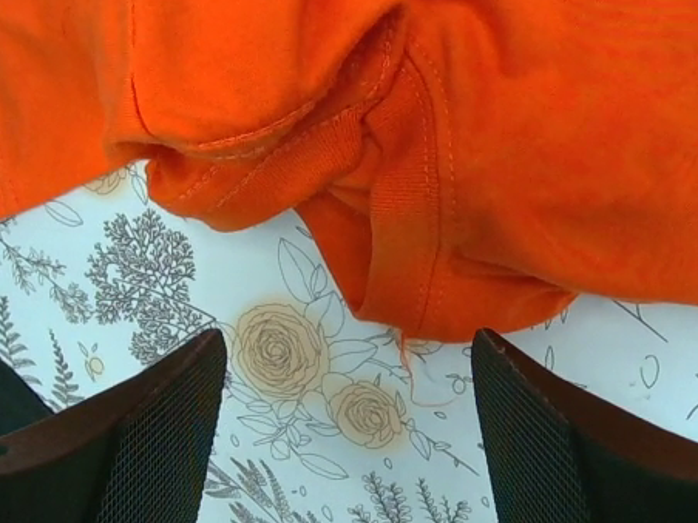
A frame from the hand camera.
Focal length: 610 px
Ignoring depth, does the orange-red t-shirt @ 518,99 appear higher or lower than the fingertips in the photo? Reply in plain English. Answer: The orange-red t-shirt @ 518,99 is higher in the photo.
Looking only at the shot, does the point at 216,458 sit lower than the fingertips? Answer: Yes.
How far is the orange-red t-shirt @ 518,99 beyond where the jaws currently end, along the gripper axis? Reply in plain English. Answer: Approximately 2.0 inches.
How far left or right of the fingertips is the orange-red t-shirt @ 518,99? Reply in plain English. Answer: From here, 1.7 inches right.
